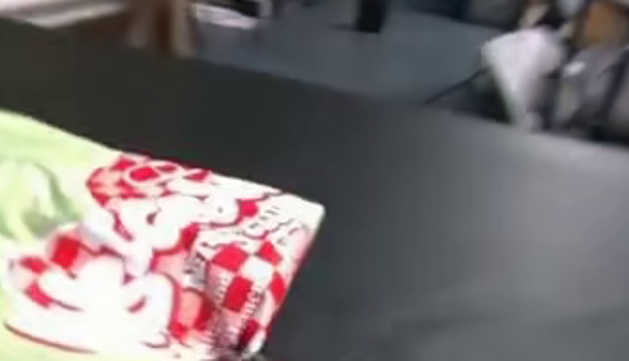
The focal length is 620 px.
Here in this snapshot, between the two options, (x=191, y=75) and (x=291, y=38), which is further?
(x=291, y=38)

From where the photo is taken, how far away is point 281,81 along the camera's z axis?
0.58m

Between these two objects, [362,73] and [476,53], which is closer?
[362,73]

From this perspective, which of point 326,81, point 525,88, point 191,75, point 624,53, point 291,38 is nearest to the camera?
point 191,75

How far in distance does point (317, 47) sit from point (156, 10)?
330.1 cm

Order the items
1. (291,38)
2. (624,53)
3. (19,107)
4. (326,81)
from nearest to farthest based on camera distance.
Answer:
(19,107)
(624,53)
(326,81)
(291,38)

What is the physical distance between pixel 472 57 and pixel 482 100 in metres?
1.30

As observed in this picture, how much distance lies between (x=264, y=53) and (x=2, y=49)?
12.036ft

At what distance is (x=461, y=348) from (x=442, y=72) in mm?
4225

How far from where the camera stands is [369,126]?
504 mm

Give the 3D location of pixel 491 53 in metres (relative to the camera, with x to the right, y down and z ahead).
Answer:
(0.819, -0.596, 3.130)

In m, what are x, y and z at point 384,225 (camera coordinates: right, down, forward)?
(0.038, 0.026, 0.356)

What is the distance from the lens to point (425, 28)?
571.7 centimetres

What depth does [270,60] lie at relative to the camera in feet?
13.05

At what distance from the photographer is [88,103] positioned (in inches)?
18.24

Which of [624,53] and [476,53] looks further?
[476,53]

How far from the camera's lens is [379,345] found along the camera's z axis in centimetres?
25.9

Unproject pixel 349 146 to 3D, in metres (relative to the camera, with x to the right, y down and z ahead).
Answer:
(0.023, -0.024, 0.460)

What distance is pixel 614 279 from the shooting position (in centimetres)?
34.3

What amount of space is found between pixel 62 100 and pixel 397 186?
26.4 centimetres

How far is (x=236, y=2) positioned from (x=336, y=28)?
33.25 inches

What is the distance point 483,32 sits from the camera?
5.96 meters

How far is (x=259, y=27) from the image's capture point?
484.9 cm
